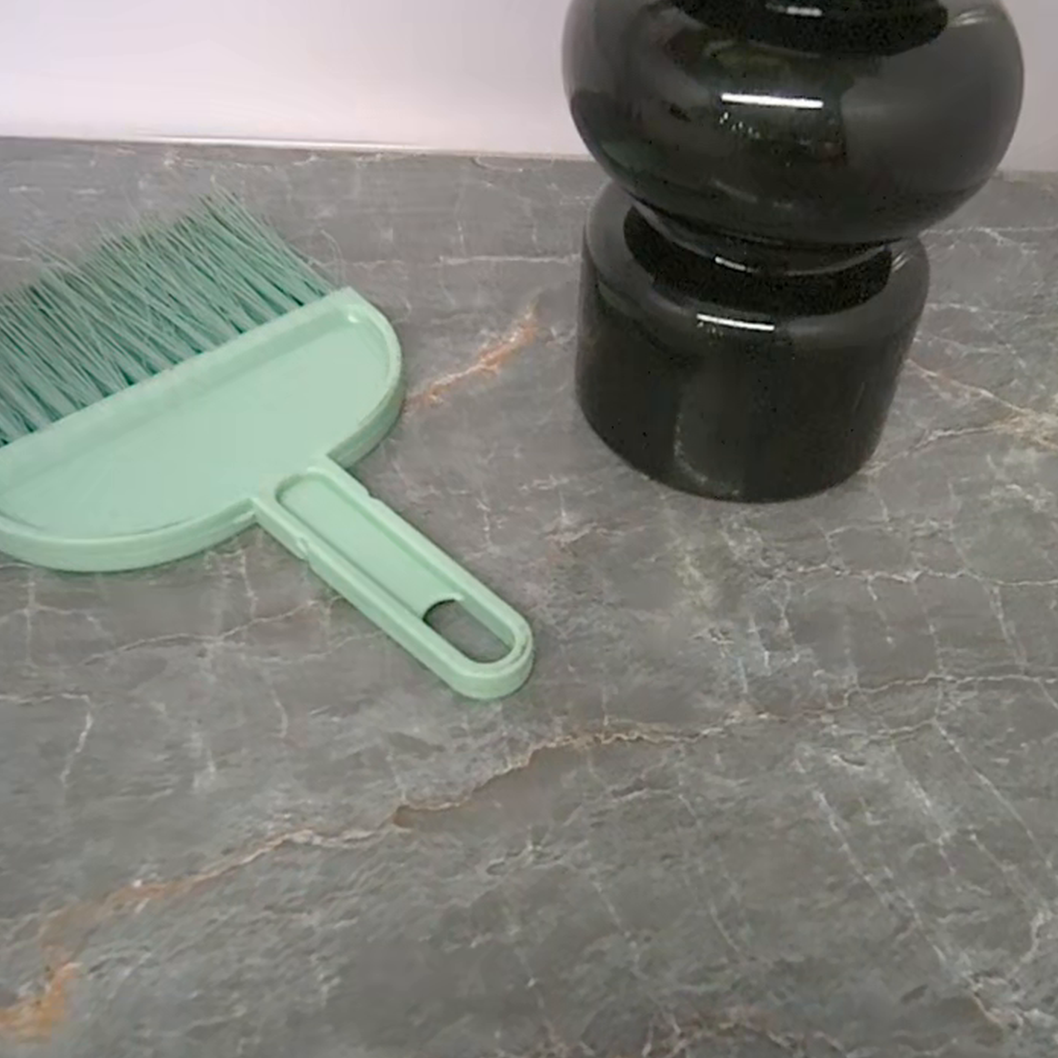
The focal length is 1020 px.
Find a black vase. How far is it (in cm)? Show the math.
Location: (786, 130)
Endpoints: (562, 53), (1014, 133)
Apparent span = √((1014 − 562)² + (133 − 53)²) = 459 px
True span ≈ 9.9 cm
Depth = focal length × true span ÷ apparent span = 1020 × 9.9 ÷ 459 = 22.0 cm
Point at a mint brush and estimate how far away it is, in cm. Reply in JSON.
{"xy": [169, 457], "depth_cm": 25.8}
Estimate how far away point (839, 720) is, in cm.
22.6
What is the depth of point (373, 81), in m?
0.384
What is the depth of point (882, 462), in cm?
28.6
